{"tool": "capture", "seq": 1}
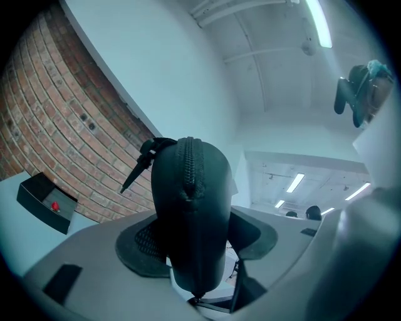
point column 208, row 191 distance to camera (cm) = 6.2
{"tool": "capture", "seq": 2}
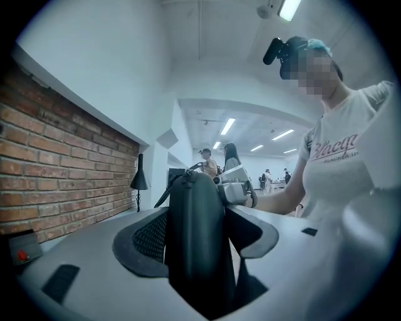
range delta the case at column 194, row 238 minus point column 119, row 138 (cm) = -56.7
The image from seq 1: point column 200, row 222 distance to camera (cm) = 6.3
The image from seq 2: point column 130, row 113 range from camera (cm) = 59.5
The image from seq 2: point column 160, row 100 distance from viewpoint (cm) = 104.9
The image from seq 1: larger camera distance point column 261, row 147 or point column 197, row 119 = point column 261, row 147
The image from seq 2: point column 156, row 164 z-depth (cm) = 101.8
